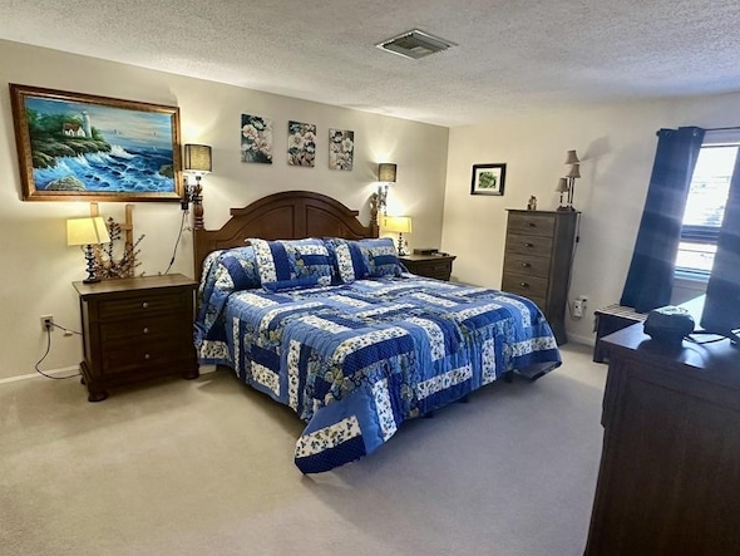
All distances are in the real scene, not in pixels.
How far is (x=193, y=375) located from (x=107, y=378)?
1.87ft

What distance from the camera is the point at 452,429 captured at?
270 centimetres

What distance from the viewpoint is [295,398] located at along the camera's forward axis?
2.53 metres

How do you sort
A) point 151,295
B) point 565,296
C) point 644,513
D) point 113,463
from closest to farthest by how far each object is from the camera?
1. point 644,513
2. point 113,463
3. point 151,295
4. point 565,296

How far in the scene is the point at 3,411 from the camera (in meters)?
2.69

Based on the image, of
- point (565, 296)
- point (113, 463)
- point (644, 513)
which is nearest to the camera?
point (644, 513)

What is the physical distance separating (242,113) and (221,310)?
1.79 m

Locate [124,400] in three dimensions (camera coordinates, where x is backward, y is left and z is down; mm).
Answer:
(-2894, 1647, 824)

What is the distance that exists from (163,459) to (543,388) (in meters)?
2.65

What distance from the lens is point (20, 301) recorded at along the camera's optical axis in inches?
118

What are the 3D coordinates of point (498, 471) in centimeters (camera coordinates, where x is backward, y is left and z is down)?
(-230, -68, 102)

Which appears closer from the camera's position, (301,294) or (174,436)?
(174,436)

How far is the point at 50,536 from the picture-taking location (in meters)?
1.76

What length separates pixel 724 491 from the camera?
1.20 m

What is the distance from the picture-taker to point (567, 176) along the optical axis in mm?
4163

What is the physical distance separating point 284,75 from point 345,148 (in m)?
1.27

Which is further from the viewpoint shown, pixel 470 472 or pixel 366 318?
pixel 366 318

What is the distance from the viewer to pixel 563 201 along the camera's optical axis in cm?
448

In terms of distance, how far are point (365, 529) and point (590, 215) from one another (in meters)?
3.70

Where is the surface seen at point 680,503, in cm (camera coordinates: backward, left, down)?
(-128, -91, 66)

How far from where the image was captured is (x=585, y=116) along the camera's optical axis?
4.23 meters

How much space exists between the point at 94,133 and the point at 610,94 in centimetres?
410

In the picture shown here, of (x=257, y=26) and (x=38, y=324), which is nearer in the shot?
(x=257, y=26)
